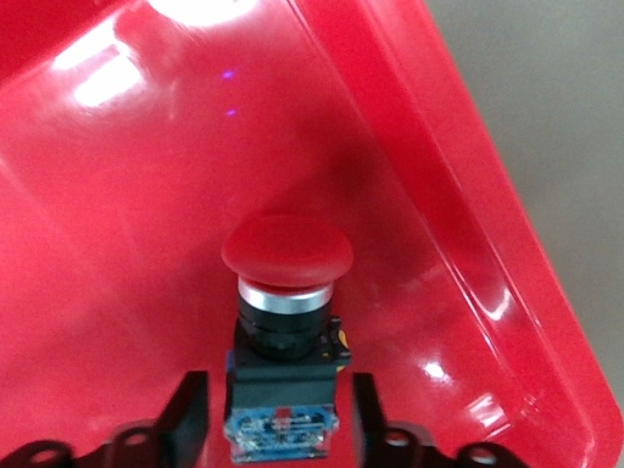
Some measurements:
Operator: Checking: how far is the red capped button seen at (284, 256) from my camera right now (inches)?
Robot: approx. 5 inches
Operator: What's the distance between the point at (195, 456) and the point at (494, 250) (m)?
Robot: approx. 0.11 metres
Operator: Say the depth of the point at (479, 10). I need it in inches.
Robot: approx. 6 inches
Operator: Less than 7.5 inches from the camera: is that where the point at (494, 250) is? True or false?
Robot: true
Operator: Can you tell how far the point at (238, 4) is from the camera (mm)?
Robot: approx. 131 millimetres
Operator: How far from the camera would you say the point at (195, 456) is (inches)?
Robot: approx. 6 inches
